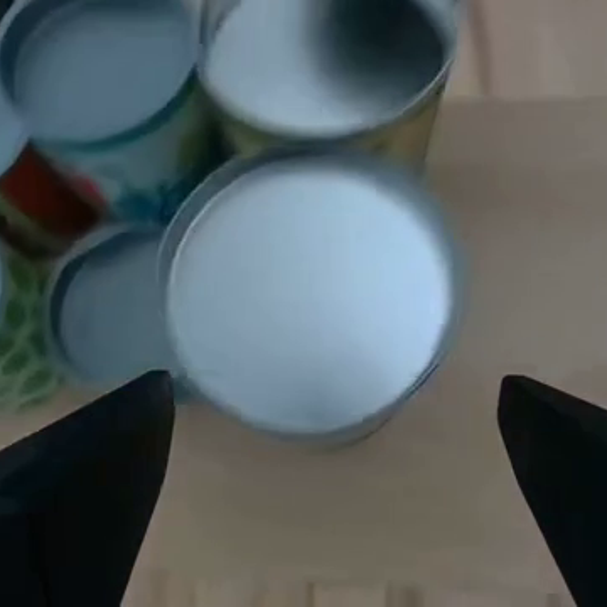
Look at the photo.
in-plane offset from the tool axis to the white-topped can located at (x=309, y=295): left: 0.01 m, up: 0.02 m
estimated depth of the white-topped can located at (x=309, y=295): 0.12 m
